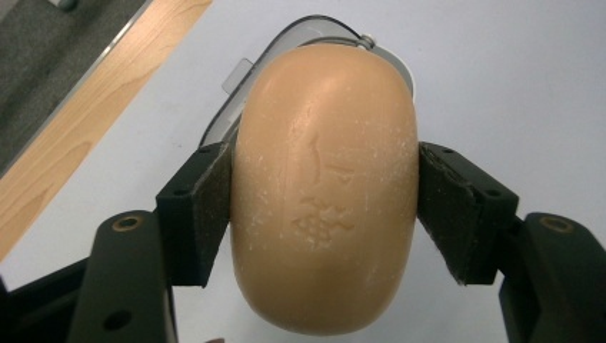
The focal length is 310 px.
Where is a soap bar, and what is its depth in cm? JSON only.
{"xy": [325, 177], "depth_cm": 7.9}
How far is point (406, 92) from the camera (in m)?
0.09
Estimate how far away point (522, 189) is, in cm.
19.8
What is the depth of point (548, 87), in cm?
21.0
